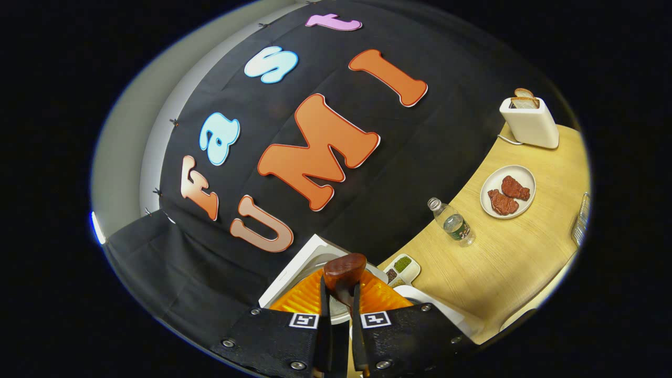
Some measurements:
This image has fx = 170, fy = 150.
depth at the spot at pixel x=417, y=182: 0.549 m
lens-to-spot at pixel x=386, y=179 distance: 0.550 m
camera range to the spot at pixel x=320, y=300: 0.086 m
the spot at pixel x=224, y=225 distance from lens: 0.683 m
